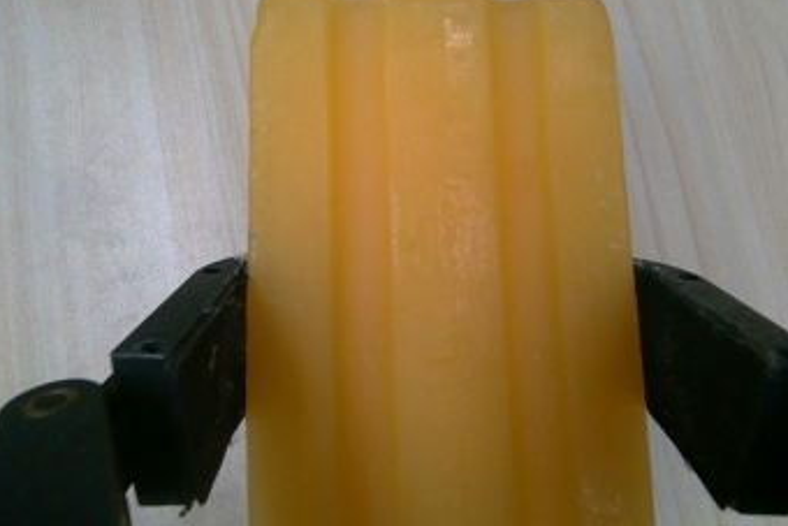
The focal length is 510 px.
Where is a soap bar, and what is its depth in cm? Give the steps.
Pixel: (448, 395)
Endpoints: (249, 257), (629, 257)
Span in the image = 629 - 249 = 380 px
Actual span ≈ 6.2 cm
Distance from the camera = focal length * actual span / span in the image = 510 * 6.2 / 380 = 8.3 cm
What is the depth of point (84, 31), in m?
0.18
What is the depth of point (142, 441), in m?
0.06
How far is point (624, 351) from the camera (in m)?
0.08
